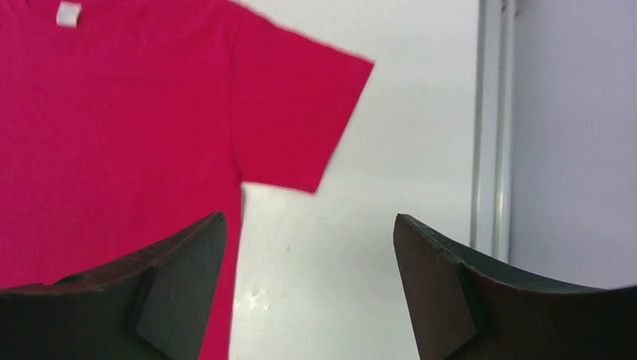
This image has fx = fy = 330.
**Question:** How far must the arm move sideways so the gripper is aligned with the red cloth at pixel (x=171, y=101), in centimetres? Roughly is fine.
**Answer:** 17 cm to the left

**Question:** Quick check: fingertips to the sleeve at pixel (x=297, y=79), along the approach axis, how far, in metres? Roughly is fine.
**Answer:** approx. 0.28 m

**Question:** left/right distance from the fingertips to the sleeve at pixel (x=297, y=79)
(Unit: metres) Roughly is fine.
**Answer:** 0.02 m to the left

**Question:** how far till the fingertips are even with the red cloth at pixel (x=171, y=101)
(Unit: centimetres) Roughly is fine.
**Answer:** approx. 25 cm

